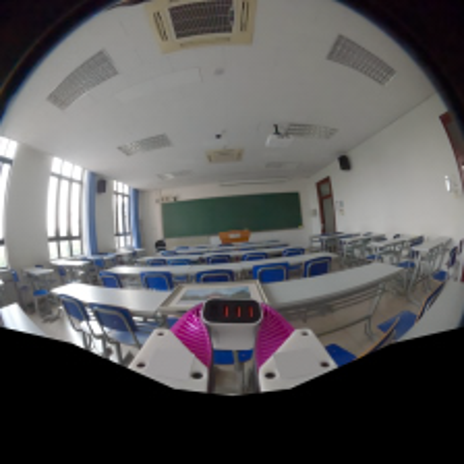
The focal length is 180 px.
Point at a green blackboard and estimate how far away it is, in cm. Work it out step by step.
Pixel: (266, 212)
Opposite edges: (165, 219), (299, 209)
Apparent size = √((299 − 165)² + (219 − 209)²) = 134 px
Real size ≈ 535.7 cm
Depth = focal length × real size / apparent size = 180 × 535.7 / 134 = 719.6 cm
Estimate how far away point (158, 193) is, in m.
6.818
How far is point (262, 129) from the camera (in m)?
3.155
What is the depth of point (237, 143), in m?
3.771
